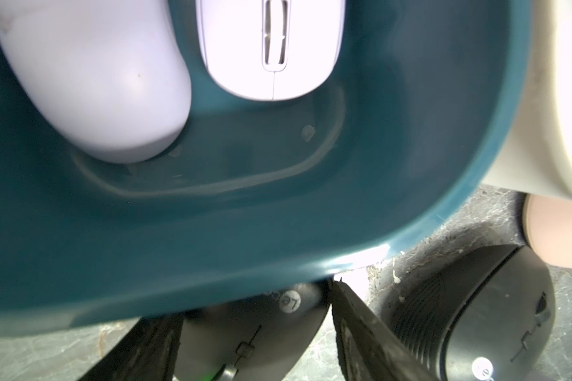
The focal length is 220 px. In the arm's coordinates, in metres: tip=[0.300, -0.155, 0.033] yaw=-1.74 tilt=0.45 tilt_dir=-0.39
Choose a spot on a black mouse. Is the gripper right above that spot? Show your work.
Black mouse: at (475, 320)
Going straight down, the gripper lands at: (258, 300)
Error right in the picture ≈ 0.103 m
Error up in the picture ≈ -0.014 m
Picture right, in the arm's axes = (cos(yaw), sin(yaw)) = (cos(-1.74), sin(-1.74)) = (-0.168, -0.986)
Picture up, in the arm's axes = (-sin(yaw), cos(yaw)) = (0.986, -0.168)
Move = error right × picture right + error up × picture up = 0.103 × (-0.168, -0.986) + (-0.014) × (0.986, -0.168) = (-0.031, -0.099) m
New position = tip + move = (0.300, -0.155) + (-0.031, -0.099) = (0.269, -0.254) m
Length of the move = √((-0.031)² + (-0.099)²) = 0.104 m
Lined up (within 0.02 m)? 0.104 ≥ 0.02, so no
